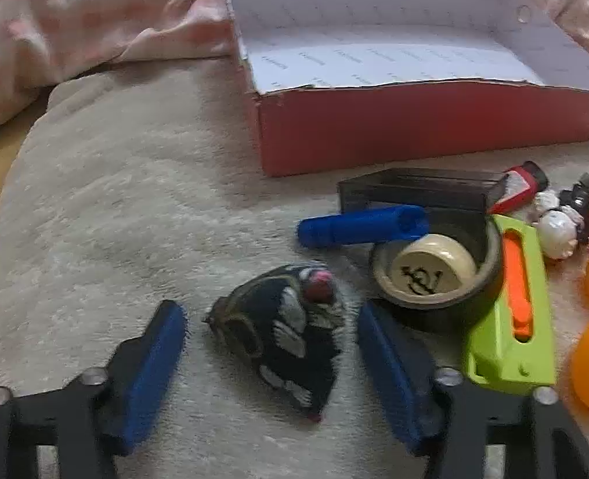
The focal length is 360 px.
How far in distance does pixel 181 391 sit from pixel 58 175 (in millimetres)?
145

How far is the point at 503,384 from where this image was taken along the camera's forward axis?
0.307ft

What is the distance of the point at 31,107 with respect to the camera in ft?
0.795

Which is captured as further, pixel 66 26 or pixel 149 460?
pixel 66 26

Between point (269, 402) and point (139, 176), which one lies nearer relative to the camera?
point (269, 402)

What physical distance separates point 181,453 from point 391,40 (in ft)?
0.989

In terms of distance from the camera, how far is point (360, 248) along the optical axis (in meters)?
0.142

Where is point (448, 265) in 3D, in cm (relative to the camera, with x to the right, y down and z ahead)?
(4.9, 0.9, 10.6)

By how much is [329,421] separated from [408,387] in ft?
0.121

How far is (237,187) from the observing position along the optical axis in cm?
16.3

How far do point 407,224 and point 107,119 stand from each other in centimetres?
19.8

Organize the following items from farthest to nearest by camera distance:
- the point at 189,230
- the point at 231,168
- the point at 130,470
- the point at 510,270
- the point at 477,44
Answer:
the point at 477,44
the point at 231,168
the point at 189,230
the point at 510,270
the point at 130,470

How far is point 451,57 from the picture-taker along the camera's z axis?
24.3cm

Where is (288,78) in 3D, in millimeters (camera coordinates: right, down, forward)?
(-3, -104, 213)

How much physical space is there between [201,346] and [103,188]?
102 mm

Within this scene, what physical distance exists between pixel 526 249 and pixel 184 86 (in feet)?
0.757

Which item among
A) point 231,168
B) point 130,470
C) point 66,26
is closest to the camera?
point 130,470

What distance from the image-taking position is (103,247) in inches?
5.53

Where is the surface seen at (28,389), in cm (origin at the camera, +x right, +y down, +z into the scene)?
(-10.2, 6.2, 10.1)

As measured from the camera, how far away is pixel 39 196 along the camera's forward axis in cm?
16.2

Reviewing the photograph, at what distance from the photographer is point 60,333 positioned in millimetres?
116

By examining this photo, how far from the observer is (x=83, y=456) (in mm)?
50

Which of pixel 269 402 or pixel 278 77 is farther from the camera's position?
pixel 278 77
